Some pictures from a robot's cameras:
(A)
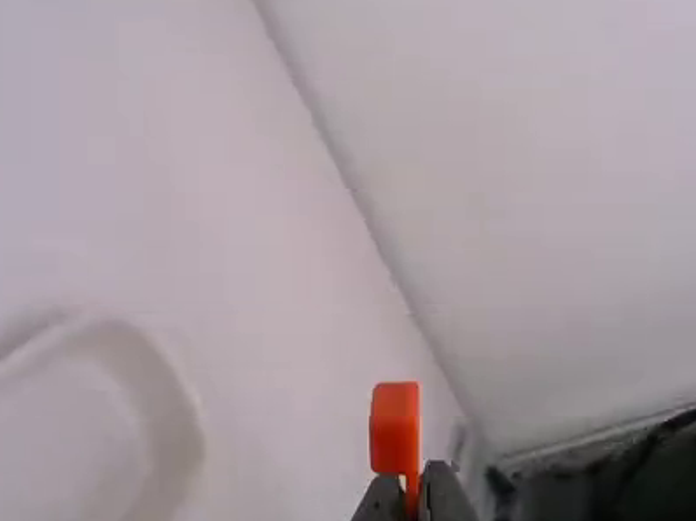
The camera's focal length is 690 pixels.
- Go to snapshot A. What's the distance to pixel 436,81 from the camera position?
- 88.7 cm
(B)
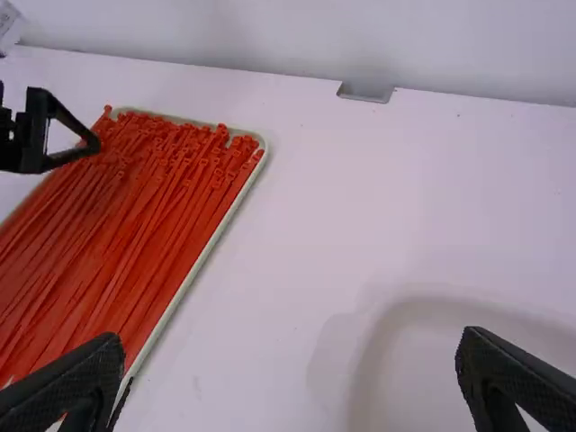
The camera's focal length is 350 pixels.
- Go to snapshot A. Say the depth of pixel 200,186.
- 66.5 cm
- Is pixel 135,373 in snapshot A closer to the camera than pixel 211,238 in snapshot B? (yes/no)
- No
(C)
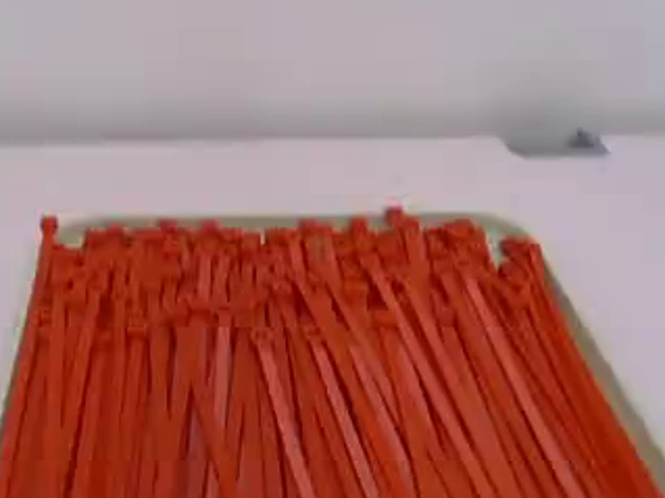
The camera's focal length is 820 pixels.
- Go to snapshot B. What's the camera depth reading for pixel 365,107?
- 41.2 cm
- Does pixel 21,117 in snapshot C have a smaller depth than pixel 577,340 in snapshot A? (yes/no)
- Yes
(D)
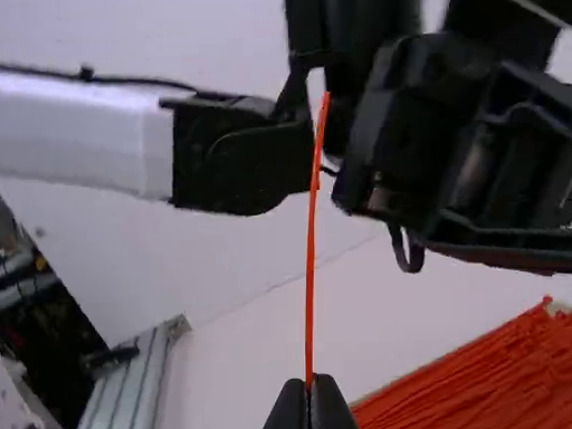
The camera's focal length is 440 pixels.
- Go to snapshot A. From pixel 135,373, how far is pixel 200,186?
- 23.5 cm
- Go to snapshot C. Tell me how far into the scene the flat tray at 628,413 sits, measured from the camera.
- 36.1 cm
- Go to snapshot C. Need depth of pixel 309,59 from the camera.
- 55.3 cm
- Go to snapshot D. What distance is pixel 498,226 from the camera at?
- 13.9 cm
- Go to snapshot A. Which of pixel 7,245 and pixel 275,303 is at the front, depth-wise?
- Pixel 7,245
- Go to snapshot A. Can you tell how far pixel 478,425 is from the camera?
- 101.7 cm
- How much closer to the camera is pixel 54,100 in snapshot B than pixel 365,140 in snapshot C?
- 28.7 cm
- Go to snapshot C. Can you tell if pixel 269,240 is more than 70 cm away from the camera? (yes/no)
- No
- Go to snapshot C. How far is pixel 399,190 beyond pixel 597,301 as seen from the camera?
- 7.9 cm
